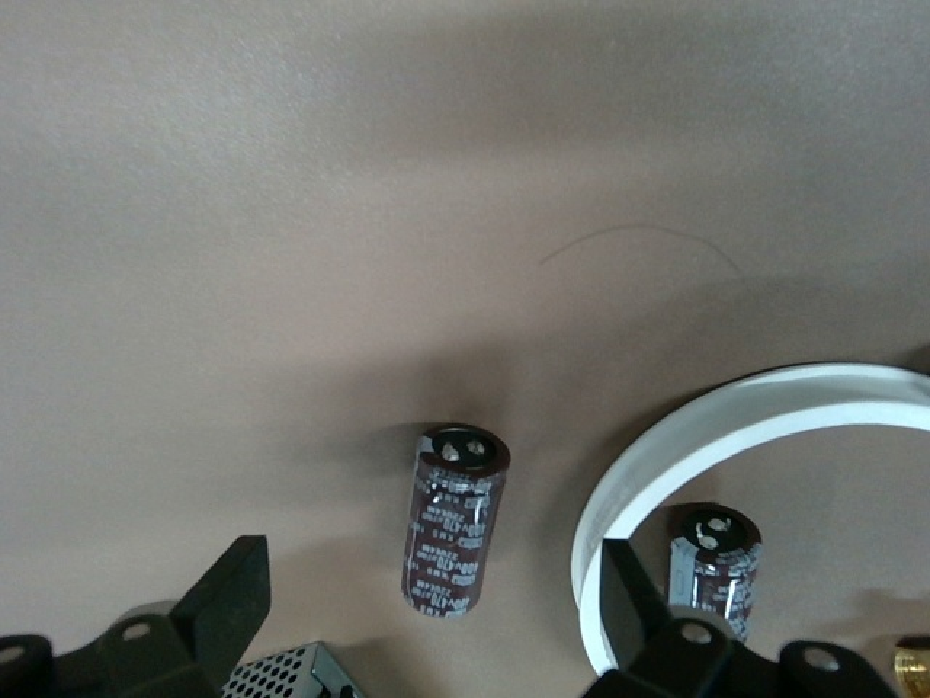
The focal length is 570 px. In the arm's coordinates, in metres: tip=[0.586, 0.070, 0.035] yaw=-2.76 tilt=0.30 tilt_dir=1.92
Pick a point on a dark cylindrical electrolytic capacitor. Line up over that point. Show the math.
Dark cylindrical electrolytic capacitor: pixel (459, 468)
Going straight down, the gripper lands at: (437, 532)
Gap right in the image ≈ 0.008 m
Gap up in the image ≈ 0.023 m
Image right, in the arm's axes = (cos(yaw), sin(yaw)) = (cos(-2.76), sin(-2.76)) = (-0.928, -0.372)
Image up, in the arm's axes = (-sin(yaw), cos(yaw)) = (0.372, -0.928)
Move = gap right · image right + gap up · image up = 0.008 · (-0.928, -0.372) + 0.023 · (0.372, -0.928) = (0.001, -0.024) m
Goal = tip + move = (0.586, 0.070) + (0.001, -0.024) = (0.587, 0.046) m
Distance to move = √(0.001² + (-0.024)²) = 0.024 m
Lined up before the move (within 0.02 m)? 0.024 ≥ 0.02, so no
